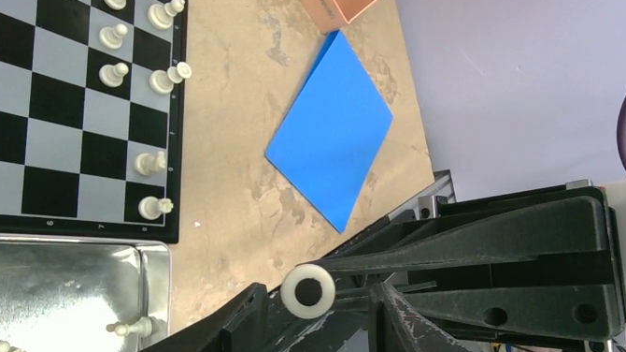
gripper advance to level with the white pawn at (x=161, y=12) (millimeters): 269
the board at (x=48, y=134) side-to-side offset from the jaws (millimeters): 191 left
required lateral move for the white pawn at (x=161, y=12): left
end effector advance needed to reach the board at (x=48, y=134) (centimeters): 14.2
